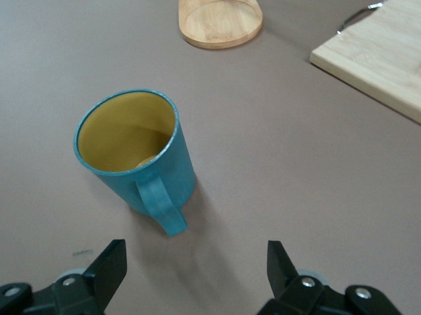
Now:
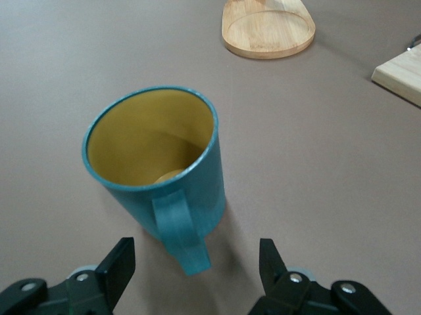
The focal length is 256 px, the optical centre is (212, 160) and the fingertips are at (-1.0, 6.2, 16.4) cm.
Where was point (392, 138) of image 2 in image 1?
[326, 111]
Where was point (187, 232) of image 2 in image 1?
[165, 202]
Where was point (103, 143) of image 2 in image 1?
[90, 139]
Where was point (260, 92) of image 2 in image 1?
[217, 80]
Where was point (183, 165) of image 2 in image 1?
[156, 151]
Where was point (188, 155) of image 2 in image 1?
[159, 143]
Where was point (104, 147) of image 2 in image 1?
[91, 143]
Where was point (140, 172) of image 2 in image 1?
[123, 160]
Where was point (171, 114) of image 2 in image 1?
[141, 111]
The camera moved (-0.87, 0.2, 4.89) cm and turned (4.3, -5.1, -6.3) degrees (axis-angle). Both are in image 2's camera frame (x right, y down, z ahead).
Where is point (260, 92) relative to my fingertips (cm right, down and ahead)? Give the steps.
Same point in image 1: (217, 80)
Lens distortion: small
With the camera's turn undone = (217, 80) rotated by (-4.3, 5.1, 6.3) degrees = (247, 102)
Disparity in x = 247 - 260 = -13 px
Pixels from centre = 247 - 212 = 35 px
Depth = (focal length * move right - pixels from centre * move ahead) / disparity = (256 * (-0.87) - 35 * 4.89) / (-13) = (-222.72 - 171.15) / (-13) = -393.87 / (-13) = 30.3 cm
Right of the camera = (x - centre x) * depth / focal length = (260 - 212) * 30.3 / 256 = 5.7 cm
Down from the camera = (y - centre y) * depth / focal length = (92 - 160) * 30.3 / 256 = -8.0 cm
Offset = (right, down, depth) - fingertips = (5.7, -8.0, 30.3) - (-1.0, 6.2, 16.4) = (6.7, -14.2, 13.9) cm
Would the fingertips close on that exact spot? no
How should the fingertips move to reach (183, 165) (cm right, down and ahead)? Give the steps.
Same point in image 1: (156, 151)
Lens distortion: small
With the camera's turn undone = (156, 151) rotated by (-4.3, 5.1, 6.3) degrees = (180, 165)
Disparity in x = 180 - 183 = -3 px, too small to triangulate
Depth: about 23.8 cm
Right of the camera = (x - centre x) * depth / focal length = (183 - 212) * 23.8 / 256 = -2.7 cm
Down from the camera = (y - centre y) * depth / focal length = (165 - 160) * 23.8 / 256 = 0.5 cm
Offset = (right, down, depth) - fingertips = (-2.7, 0.5, 23.8) - (-1.0, 6.2, 16.4) = (-1.7, -5.7, 7.4) cm
Would the fingertips close on that exact spot? no
